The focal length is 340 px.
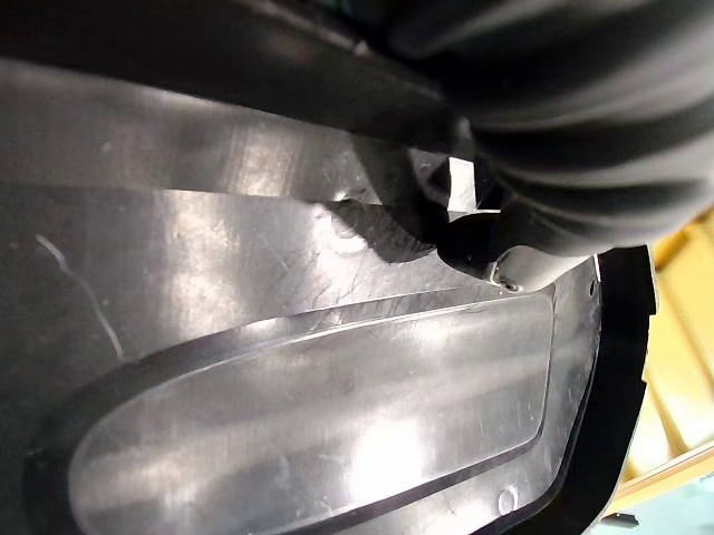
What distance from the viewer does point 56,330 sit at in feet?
0.219

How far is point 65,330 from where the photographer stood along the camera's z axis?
68 mm

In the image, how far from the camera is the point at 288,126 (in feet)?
0.264

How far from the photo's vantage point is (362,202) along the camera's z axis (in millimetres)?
97

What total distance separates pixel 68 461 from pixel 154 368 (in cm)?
2.2

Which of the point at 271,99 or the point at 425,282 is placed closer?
the point at 271,99

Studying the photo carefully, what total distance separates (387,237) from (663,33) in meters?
0.073

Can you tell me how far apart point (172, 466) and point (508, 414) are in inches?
5.26

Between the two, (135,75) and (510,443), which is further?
(510,443)

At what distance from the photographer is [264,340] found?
8.7 cm

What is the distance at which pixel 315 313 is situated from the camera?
94 mm

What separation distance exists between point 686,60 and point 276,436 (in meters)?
0.106

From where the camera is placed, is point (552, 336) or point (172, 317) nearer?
point (172, 317)

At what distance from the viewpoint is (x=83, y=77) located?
60mm

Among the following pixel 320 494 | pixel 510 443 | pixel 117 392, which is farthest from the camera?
pixel 510 443

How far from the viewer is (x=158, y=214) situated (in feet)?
0.240

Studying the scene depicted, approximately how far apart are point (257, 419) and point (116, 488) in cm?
3.1

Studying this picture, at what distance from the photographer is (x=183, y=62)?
0.204ft

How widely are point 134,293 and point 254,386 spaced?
35 millimetres

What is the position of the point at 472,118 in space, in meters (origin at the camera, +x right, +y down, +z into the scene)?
(0.021, -0.031, 0.067)

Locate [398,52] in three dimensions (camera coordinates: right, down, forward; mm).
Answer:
(6, -43, 64)

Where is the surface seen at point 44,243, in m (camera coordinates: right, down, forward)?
(-0.061, -0.006, 0.063)

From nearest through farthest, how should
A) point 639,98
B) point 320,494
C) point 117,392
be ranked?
point 639,98, point 117,392, point 320,494
